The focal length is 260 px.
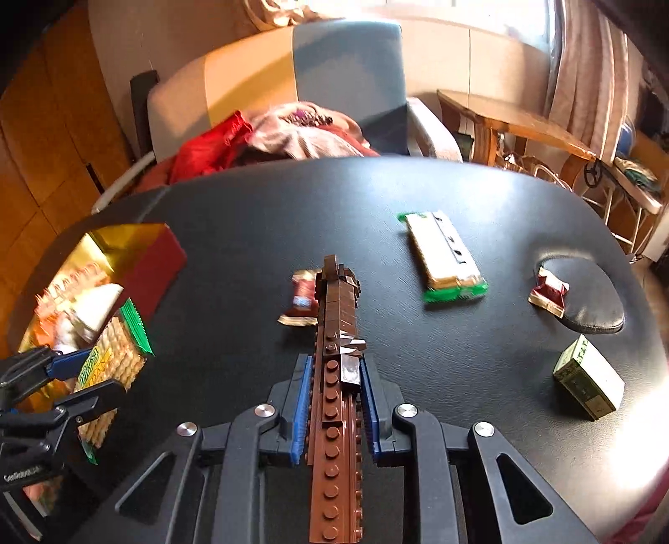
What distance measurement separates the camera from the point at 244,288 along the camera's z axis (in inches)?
9.39

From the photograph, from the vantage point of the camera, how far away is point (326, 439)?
0.267ft

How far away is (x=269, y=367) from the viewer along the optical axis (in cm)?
18.8

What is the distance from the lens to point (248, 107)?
0.73 m

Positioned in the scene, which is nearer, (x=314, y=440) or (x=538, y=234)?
(x=314, y=440)

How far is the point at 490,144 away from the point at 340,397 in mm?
821

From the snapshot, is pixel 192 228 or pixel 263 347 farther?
pixel 192 228

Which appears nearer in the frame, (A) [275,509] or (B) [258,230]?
(A) [275,509]

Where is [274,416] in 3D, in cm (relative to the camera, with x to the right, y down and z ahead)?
(-1.9, 4.0, 7.5)

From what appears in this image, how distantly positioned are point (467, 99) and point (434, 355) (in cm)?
100.9

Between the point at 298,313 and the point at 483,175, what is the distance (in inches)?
14.29

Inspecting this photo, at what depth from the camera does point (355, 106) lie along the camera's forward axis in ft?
2.31

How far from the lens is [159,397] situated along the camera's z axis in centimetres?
17.5

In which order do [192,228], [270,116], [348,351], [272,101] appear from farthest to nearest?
1. [272,101]
2. [270,116]
3. [192,228]
4. [348,351]

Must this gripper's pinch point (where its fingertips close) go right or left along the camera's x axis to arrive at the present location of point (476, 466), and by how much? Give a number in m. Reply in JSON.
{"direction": "right", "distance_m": 0.041}

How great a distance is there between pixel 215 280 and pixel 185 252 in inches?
3.38

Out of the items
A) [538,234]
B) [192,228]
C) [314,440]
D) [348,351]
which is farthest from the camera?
[192,228]

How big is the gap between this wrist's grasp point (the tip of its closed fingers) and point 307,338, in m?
0.07

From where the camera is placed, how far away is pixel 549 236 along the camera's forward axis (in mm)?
241

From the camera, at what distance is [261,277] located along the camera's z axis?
245 mm

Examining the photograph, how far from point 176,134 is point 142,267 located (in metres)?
1.02

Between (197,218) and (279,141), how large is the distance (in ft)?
0.98

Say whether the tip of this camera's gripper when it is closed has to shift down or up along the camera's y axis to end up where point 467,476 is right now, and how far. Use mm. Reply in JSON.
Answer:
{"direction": "down", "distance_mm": 21}

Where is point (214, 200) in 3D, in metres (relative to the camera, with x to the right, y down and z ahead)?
(-0.190, -0.147, 0.360)

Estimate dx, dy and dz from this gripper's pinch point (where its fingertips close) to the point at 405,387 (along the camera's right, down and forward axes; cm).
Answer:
(4.9, 3.0, 3.7)

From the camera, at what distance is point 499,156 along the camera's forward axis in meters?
0.65

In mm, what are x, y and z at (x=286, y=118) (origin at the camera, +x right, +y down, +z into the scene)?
(-124, -464, 563)
